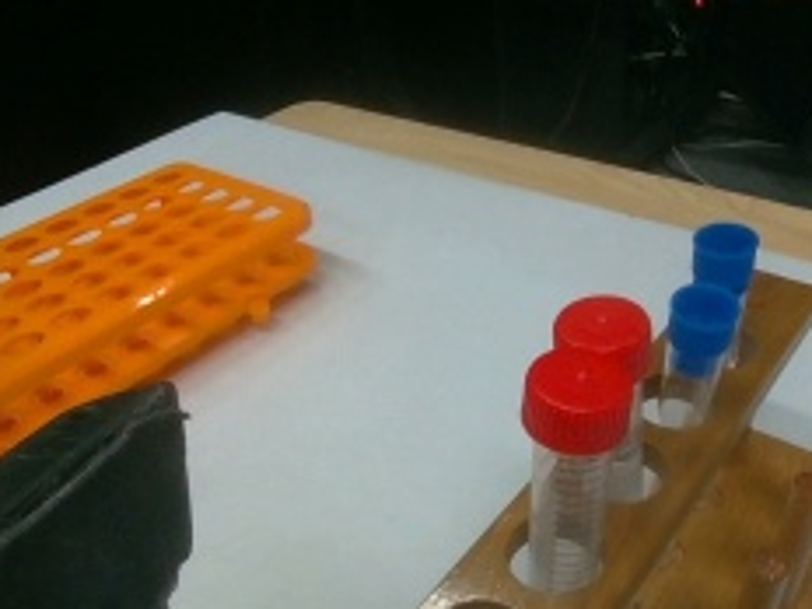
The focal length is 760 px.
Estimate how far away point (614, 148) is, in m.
1.708
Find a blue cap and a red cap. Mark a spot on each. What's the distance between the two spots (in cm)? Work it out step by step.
Blue cap: pixel (705, 306), depth ≈ 18.0 cm
Red cap: pixel (600, 327), depth ≈ 15.9 cm
Offset in the image plane ≈ 2.9 cm
Depth offset = 18.0 - 15.9 = 2.1 cm
Straight-line distance = √(offset in the image plane² + depth offset²) = √(2.9² + 2.1²) = 3.6 cm
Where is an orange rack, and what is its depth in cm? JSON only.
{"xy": [64, 313], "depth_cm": 33.8}
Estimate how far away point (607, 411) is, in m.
0.140
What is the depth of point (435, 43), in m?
1.581
